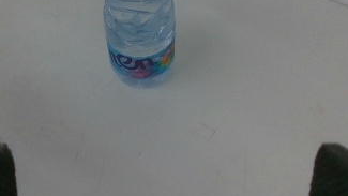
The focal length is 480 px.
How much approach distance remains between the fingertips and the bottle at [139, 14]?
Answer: 28.0 centimeters
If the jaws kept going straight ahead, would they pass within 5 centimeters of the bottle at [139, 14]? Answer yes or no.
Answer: yes
